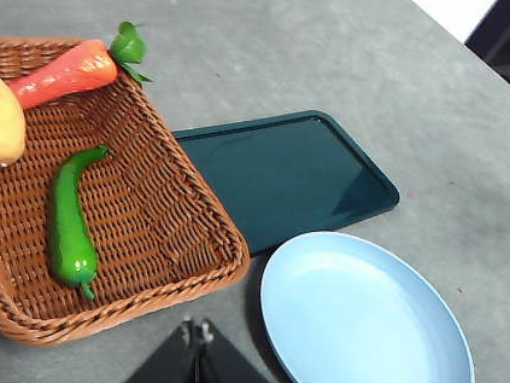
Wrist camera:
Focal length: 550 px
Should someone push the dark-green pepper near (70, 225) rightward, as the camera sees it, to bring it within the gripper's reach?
Yes
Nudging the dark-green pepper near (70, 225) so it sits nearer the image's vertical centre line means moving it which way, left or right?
Right
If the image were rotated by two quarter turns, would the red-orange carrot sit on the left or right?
Right
